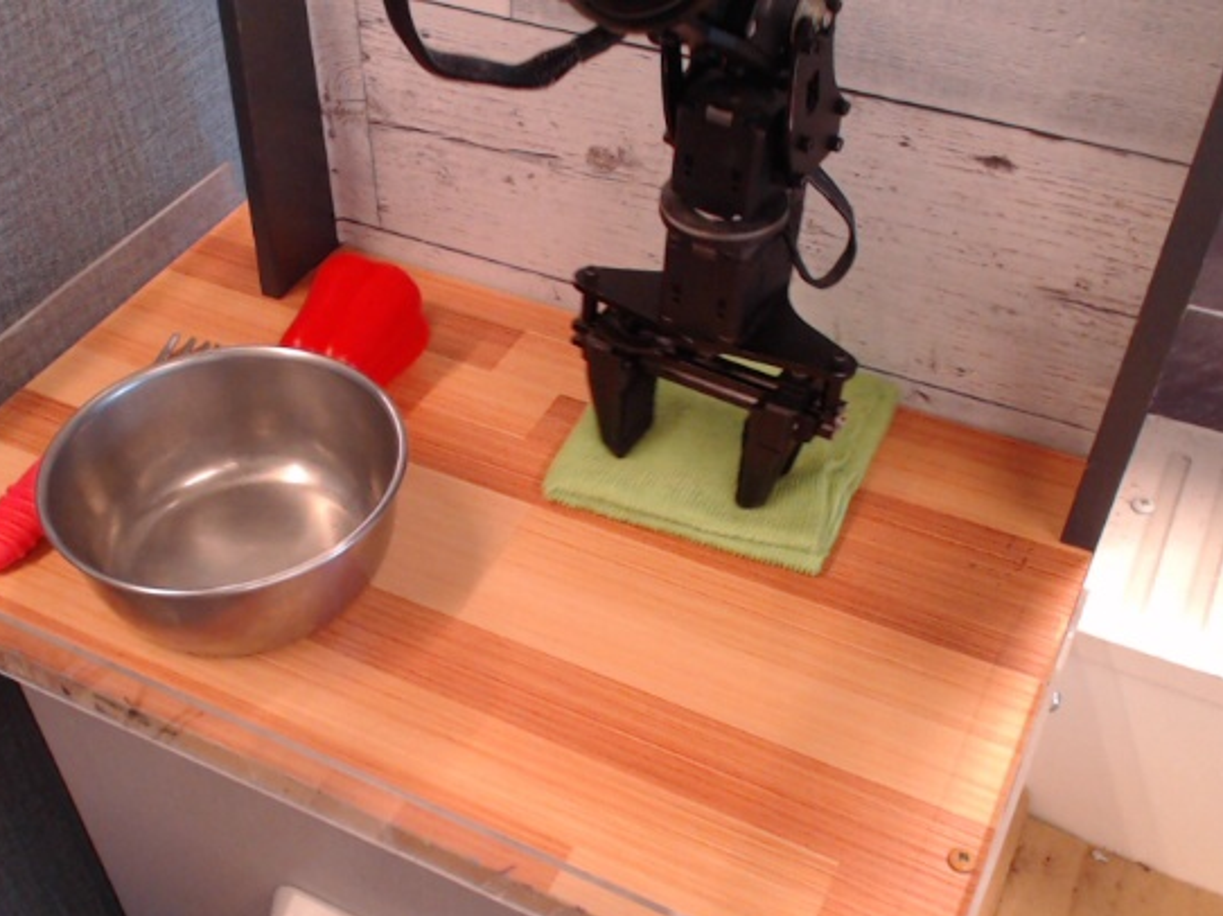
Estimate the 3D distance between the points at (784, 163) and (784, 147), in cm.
0.7
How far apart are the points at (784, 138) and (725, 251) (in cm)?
4.3
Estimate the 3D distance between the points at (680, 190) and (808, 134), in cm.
4.2
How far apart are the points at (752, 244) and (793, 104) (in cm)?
4.7
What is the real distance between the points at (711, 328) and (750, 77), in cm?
7.8
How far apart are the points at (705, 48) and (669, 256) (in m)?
0.06
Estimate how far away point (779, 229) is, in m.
0.41
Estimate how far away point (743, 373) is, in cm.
46.2
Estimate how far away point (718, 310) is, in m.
0.44
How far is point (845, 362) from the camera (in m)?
0.44
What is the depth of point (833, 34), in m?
0.38
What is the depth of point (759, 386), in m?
0.46
